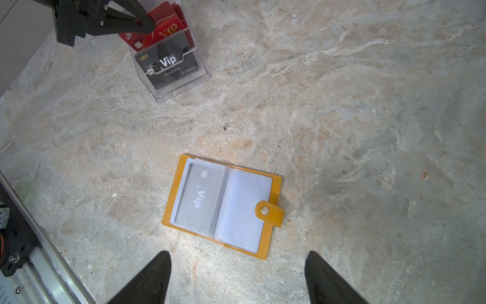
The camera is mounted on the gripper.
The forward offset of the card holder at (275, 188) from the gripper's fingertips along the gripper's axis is 13.2 cm.
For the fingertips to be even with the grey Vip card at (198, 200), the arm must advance 13.9 cm.
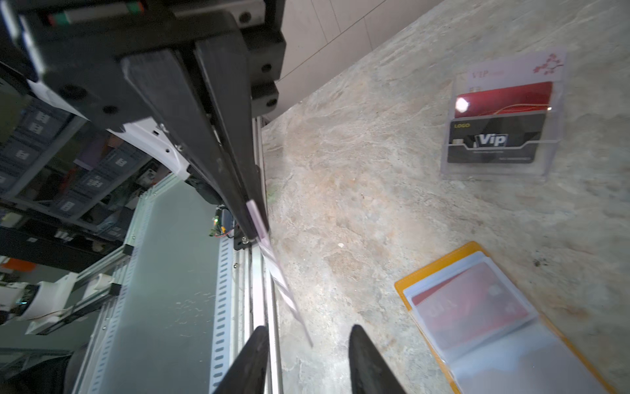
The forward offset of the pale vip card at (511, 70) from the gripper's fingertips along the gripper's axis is 24.2 cm.
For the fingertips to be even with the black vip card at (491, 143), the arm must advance 21.3 cm.
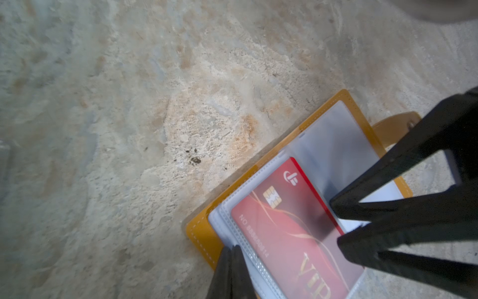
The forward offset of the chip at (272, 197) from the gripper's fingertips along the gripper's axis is 2.0 cm.
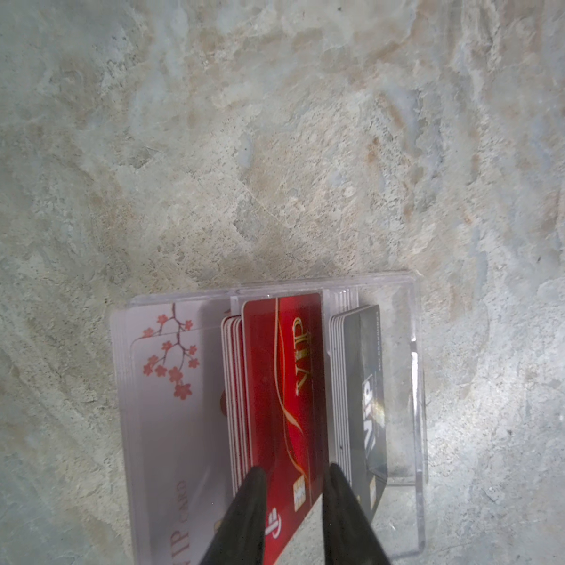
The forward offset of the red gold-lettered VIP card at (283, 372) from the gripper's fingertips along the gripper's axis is 3.5 cm.
